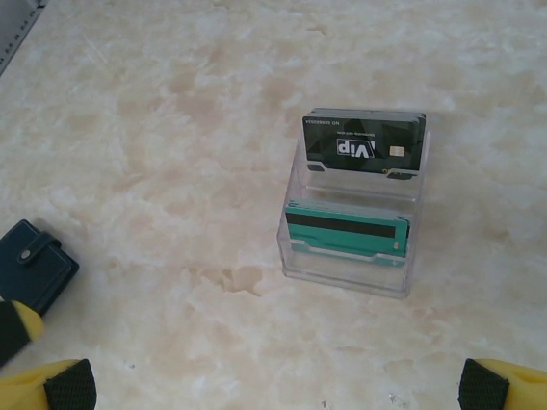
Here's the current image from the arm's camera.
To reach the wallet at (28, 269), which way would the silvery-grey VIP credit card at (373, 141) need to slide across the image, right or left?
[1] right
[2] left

[2]

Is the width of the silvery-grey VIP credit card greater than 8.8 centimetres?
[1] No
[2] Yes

[1]

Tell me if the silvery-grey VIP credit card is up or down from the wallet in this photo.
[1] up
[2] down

[1]

